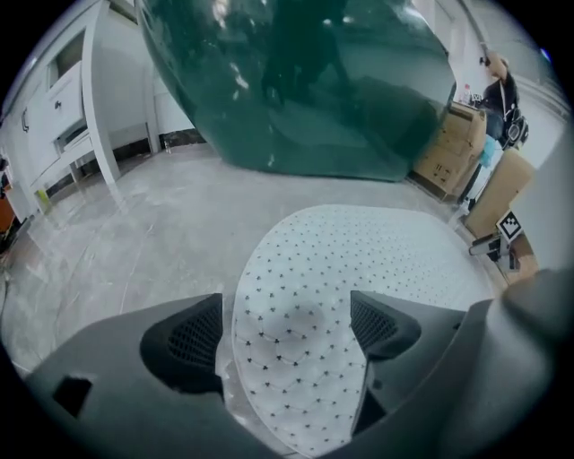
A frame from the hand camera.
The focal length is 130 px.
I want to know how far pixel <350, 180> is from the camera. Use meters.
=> Approx. 0.394 meters.
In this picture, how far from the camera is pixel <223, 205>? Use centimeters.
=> Approx. 22.2 centimeters.
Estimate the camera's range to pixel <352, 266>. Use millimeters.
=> Approx. 157 millimeters.
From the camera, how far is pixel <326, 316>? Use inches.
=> Approx. 4.4 inches.
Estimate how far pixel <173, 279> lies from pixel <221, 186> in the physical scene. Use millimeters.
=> Approx. 210 millimeters.
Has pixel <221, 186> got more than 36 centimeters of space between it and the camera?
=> No.
